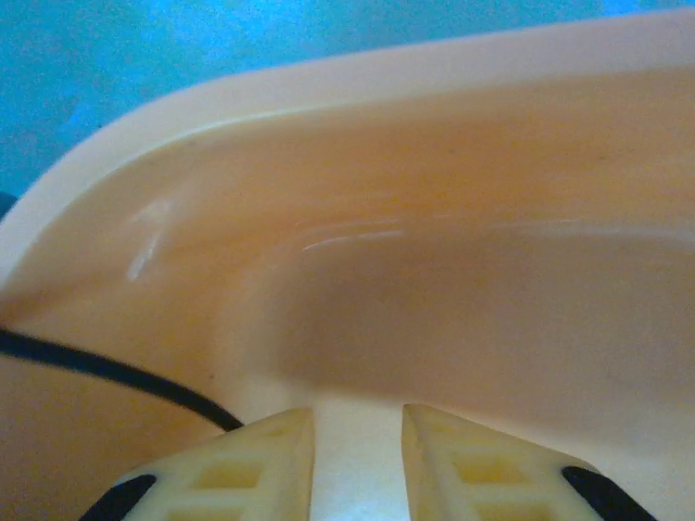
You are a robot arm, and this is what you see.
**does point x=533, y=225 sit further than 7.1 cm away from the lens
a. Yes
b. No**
a.

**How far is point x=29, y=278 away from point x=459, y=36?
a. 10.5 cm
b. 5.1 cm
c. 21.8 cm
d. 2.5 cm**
a.

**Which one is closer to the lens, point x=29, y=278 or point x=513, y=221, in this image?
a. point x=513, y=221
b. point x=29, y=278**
b.

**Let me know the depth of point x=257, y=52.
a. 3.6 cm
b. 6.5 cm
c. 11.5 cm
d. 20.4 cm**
c.

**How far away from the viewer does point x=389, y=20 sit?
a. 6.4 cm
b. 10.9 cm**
b.

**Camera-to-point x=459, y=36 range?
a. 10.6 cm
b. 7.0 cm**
a.

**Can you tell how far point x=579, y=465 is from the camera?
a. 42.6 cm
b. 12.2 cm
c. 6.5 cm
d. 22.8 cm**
c.

